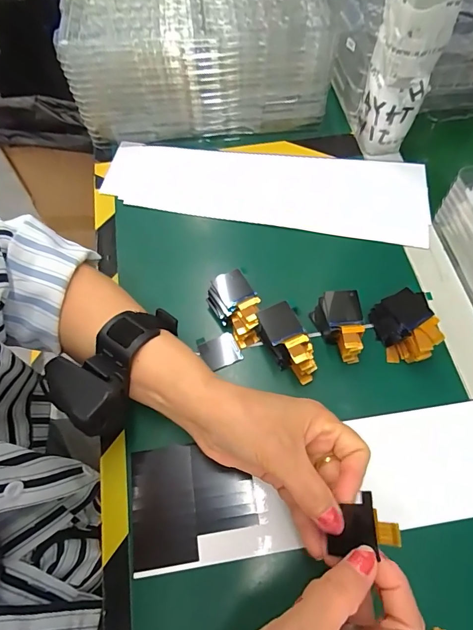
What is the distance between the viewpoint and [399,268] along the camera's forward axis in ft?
1.250

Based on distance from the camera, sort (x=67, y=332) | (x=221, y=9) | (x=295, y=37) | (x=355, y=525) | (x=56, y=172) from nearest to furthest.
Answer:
(x=355, y=525) < (x=67, y=332) < (x=295, y=37) < (x=221, y=9) < (x=56, y=172)

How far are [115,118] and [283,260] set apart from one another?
0.779 feet

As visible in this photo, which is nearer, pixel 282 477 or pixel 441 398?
pixel 282 477

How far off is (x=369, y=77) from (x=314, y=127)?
3.03 inches

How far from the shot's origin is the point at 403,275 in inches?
15.01

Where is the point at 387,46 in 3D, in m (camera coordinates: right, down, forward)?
(0.138, -0.241, 0.363)

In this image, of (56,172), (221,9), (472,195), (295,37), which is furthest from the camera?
(56,172)

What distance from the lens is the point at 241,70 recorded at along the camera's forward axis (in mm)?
406

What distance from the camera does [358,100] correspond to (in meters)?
0.450

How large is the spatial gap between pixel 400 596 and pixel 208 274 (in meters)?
0.339

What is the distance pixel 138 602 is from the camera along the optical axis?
0.243 metres

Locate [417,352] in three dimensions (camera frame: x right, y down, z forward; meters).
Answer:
(0.144, 0.031, 0.294)

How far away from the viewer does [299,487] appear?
0.678 feet

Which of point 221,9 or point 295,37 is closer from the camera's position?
point 295,37

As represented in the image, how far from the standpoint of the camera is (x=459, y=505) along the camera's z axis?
0.264 metres

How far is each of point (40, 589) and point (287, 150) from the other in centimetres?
47.9

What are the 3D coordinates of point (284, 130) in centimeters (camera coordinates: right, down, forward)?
(5.7, -20.9, 46.0)

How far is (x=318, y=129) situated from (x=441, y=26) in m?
0.150

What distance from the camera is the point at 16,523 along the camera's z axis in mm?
299

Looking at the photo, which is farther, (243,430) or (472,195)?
(472,195)

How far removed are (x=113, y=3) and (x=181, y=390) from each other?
0.426 metres

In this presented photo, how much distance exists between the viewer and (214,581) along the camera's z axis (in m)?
0.246
